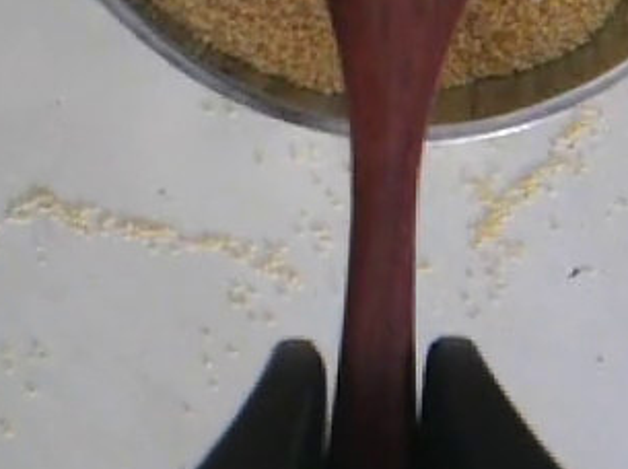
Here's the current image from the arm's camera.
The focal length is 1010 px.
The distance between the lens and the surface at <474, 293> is 24.6 cm.
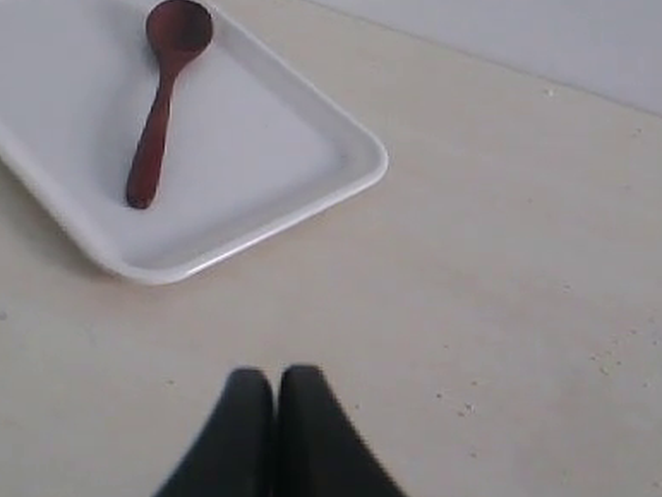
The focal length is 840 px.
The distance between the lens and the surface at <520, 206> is 51.0 cm.
